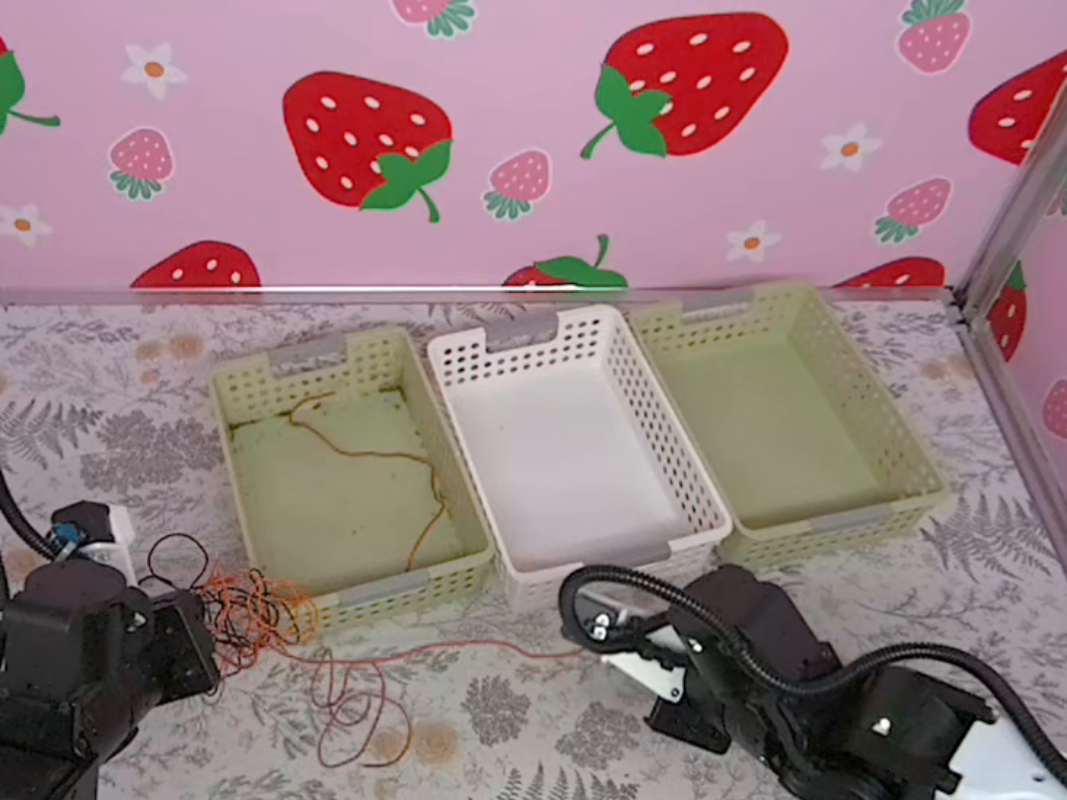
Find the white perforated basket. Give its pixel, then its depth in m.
(572, 462), 1.081 m
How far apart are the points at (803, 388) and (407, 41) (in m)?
0.56
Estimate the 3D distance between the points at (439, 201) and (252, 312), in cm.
24.9
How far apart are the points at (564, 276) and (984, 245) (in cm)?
47.9
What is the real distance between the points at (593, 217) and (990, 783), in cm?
77.6
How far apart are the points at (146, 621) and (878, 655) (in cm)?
45.5
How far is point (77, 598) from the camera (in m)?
0.59
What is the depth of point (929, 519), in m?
1.03
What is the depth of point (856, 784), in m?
0.56
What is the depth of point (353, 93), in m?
1.08
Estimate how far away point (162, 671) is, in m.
0.69
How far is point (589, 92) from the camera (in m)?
1.07
